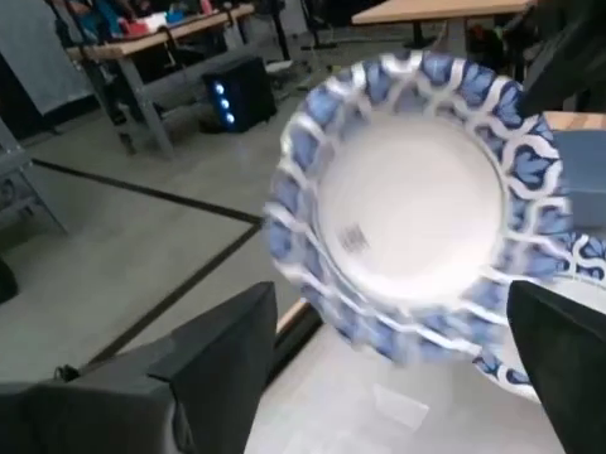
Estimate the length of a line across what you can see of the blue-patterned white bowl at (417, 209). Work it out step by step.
Real size ≈ 18.5 cm
Opposite edges: (322, 315), (514, 83)
Size in the image = √((514 - 322)² + (315 - 83)²) = 301 px
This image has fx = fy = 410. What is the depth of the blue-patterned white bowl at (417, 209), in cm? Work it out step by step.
Depth = focal length · real size / size in the image = 410 · 18.5 / 301 = 25.2 cm
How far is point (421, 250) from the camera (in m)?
0.279
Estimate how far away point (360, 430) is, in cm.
32.6
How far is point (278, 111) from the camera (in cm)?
413.4
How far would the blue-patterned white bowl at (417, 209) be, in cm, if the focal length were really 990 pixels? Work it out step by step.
Depth = focal length · real size / size in the image = 990 · 18.5 / 301 = 60.8 cm
